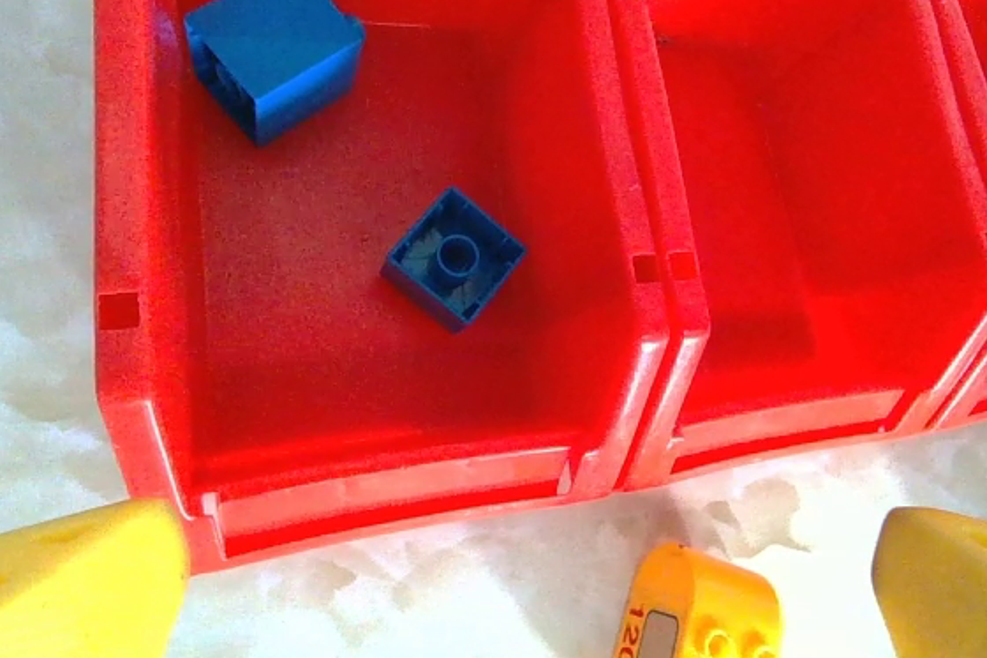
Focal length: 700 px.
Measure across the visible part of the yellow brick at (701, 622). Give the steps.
Physical size ~ 4.9 cm
Endpoints: (621, 622), (781, 622)
Apparent size = 781 - 621 = 160 px
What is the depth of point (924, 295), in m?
0.227
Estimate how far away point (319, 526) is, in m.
0.173
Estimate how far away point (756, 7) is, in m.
0.267
